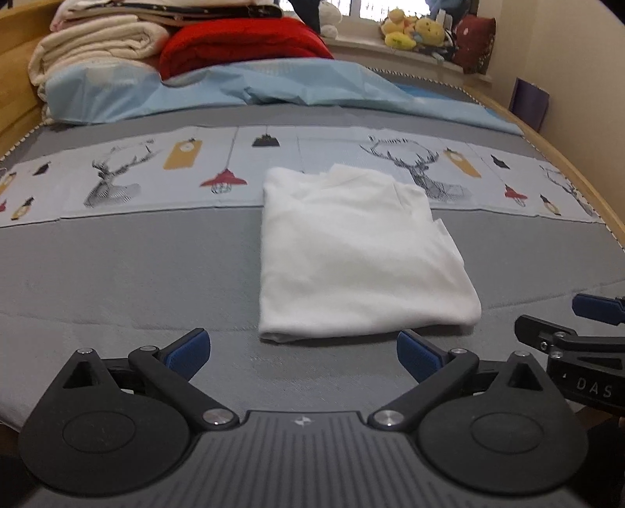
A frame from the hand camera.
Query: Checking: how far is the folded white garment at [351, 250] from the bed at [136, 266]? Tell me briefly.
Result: That's roughly 26.6cm.
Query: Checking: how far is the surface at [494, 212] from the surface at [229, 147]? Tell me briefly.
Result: That's roughly 53.6cm.
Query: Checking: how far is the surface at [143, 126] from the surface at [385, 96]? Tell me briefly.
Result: That's roughly 70.1cm.
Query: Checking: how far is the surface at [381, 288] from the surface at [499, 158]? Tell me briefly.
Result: That's roughly 66.8cm.
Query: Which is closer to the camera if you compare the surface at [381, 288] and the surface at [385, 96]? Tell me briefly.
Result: Closer: the surface at [381, 288]
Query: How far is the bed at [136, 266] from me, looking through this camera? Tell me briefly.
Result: Looks like 32.6cm.
